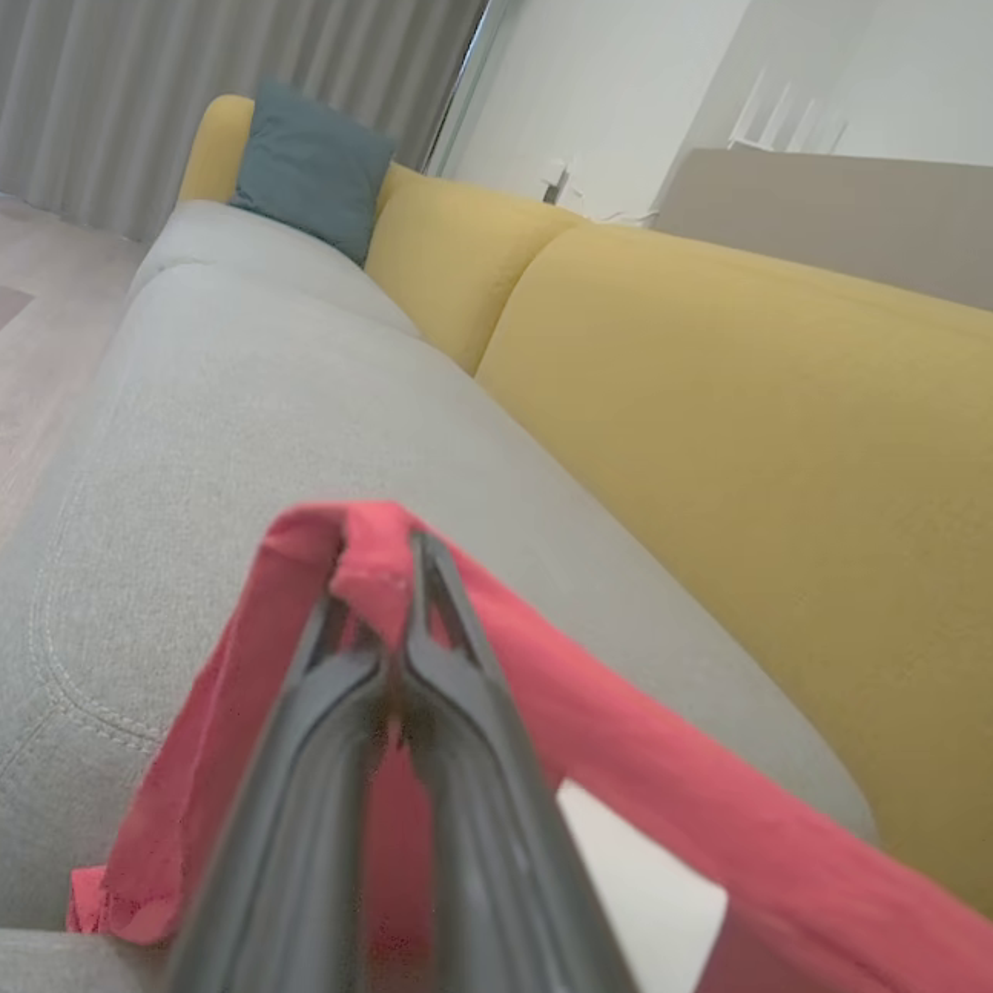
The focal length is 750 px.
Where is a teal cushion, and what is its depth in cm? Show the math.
Pixel: (316, 155)
Edges: (248, 140), (376, 200)
Size in the image = sqrt((376 - 248)^2 + (200 - 140)^2) = 141 px
True size ≈ 43.5 cm
Depth = focal length * true size / size in the image = 750 * 43.5 / 141 = 231.4 cm
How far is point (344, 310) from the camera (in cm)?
125.3
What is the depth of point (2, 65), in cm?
284.2
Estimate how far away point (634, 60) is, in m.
1.841
